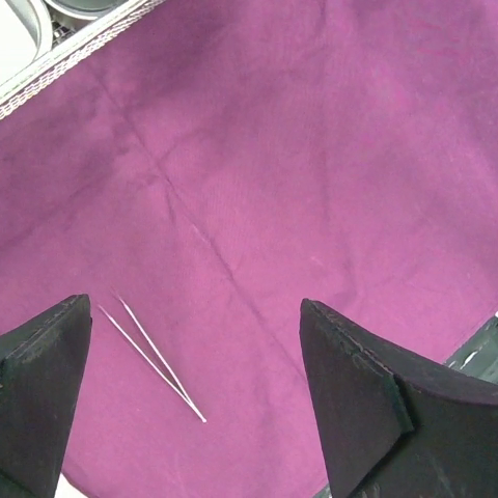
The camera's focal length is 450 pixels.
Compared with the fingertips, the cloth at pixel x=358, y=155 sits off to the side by 12.4 centimetres right.
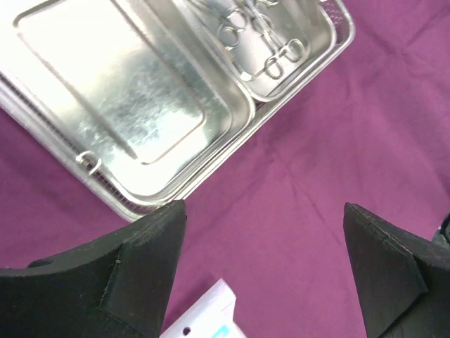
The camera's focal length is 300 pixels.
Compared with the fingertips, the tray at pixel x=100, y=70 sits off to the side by 16.2 centimetres left.
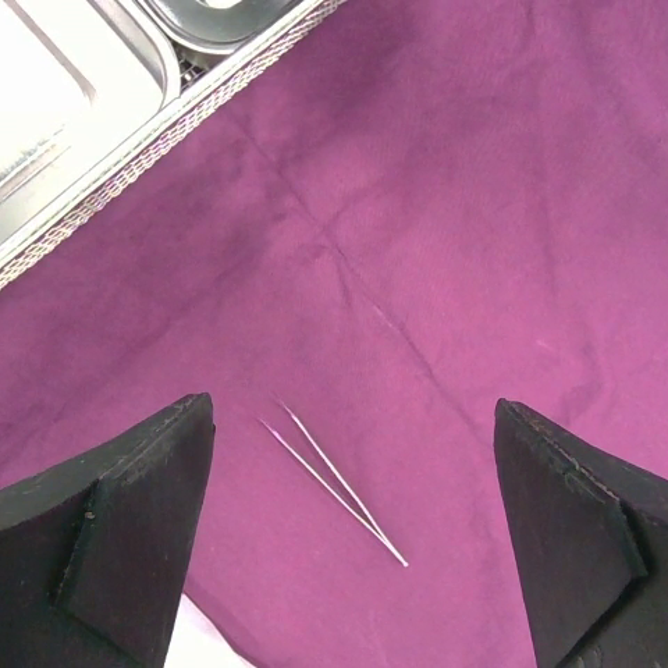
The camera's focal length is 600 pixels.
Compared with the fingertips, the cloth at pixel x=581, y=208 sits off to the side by 12.8 centimetres right.
